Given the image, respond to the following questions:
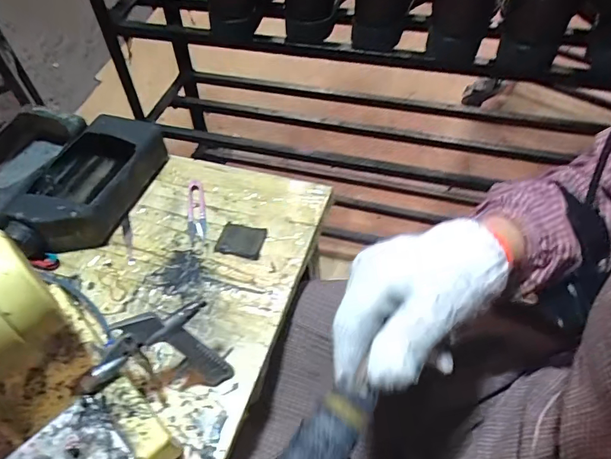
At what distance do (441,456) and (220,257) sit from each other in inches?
12.47

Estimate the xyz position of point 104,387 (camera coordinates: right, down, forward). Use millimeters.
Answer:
(-176, 138, 373)

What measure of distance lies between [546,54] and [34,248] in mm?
715

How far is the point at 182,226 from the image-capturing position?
1.859ft

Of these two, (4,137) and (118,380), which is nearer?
(118,380)

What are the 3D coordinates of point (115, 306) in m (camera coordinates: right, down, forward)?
(-0.219, 0.088, 0.491)

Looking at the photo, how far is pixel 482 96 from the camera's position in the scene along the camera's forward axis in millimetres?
1444

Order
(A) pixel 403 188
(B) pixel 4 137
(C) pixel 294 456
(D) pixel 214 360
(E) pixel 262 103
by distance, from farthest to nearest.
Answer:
(A) pixel 403 188
(E) pixel 262 103
(B) pixel 4 137
(D) pixel 214 360
(C) pixel 294 456

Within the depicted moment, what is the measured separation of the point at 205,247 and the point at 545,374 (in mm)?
373

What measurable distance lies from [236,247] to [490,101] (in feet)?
4.04

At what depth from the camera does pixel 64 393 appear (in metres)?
0.37

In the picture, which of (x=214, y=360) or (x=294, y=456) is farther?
(x=214, y=360)

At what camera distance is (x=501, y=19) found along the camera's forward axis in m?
0.72

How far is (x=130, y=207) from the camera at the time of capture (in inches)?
22.71

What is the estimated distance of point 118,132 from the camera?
0.59m

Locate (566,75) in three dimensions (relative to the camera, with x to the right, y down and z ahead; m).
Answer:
(0.357, -0.212, 0.639)

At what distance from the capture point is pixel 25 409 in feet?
1.20

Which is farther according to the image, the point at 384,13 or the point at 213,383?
the point at 384,13

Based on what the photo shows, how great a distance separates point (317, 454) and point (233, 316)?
0.27 m

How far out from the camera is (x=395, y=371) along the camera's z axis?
0.24 meters

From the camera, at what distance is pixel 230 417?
16.22 inches

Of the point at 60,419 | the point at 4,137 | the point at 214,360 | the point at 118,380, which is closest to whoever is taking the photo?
the point at 60,419

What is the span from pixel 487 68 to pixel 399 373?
1.759ft
